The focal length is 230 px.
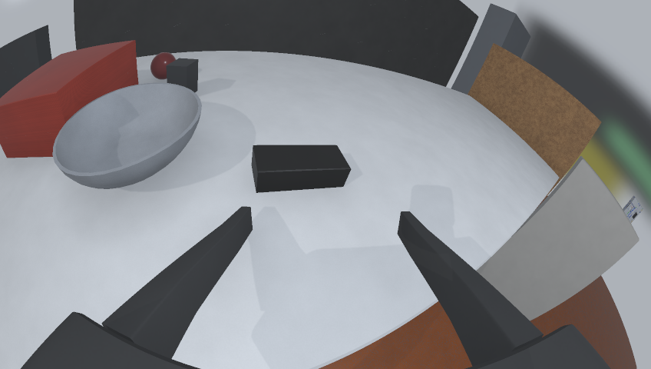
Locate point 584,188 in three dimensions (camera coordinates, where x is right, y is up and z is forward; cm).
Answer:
(89.9, -1.5, 45.1)

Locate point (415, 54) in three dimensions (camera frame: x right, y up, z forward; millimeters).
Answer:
(368, 531, 805)

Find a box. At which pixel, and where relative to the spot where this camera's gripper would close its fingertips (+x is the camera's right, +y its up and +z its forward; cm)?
(93, 84), offset (-24.1, 12.8, -0.6)

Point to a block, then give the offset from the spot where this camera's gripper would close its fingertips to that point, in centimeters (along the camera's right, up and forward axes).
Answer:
(298, 167), offset (-2.0, 3.7, 2.7)

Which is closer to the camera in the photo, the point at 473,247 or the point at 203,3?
the point at 473,247

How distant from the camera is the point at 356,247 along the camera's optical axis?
163mm

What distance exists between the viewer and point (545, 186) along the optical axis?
0.417 meters

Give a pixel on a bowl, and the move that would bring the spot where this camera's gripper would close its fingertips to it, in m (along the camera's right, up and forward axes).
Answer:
(127, 134), offset (-0.197, 0.073, 0.024)

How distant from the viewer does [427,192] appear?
23.5cm

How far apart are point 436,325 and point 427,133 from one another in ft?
3.314

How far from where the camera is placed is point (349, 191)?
20.4 centimetres

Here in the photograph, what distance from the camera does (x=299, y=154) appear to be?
185mm

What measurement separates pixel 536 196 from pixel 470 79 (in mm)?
1042

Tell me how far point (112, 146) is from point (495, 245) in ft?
1.327

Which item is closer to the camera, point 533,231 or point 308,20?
point 308,20

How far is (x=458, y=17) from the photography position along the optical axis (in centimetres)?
71.7

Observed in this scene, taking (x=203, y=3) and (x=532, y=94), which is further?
(x=532, y=94)

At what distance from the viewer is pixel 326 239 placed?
0.162 metres

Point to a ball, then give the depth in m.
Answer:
[160, 64], 0.244 m

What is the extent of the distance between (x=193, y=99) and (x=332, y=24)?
2.021 feet

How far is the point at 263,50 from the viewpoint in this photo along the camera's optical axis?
0.591m
